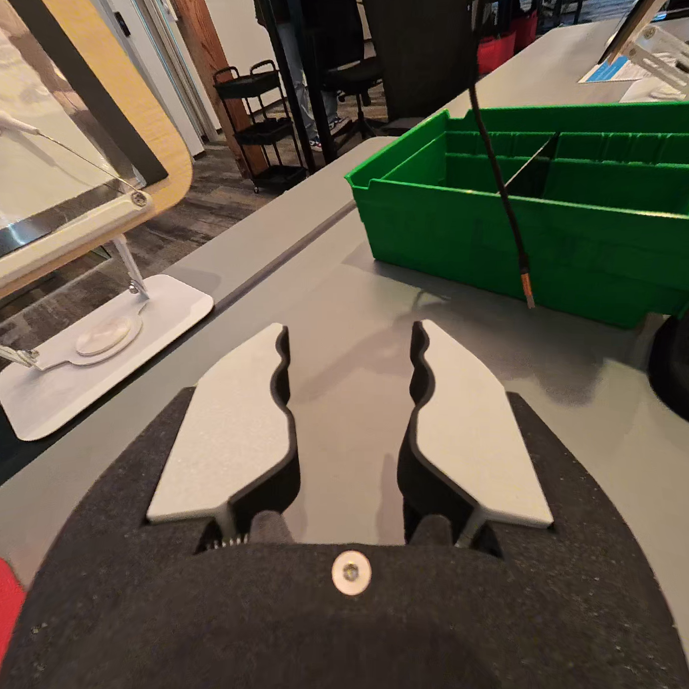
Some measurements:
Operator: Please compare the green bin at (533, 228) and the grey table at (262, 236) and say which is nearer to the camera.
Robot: The green bin
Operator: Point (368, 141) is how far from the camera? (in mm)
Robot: About 708 mm
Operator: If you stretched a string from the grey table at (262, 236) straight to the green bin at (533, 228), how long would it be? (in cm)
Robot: About 38.5 cm
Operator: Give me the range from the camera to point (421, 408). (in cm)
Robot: About 8.4 cm
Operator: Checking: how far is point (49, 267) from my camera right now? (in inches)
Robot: About 10.6 in
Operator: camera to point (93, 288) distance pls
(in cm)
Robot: About 213.5 cm
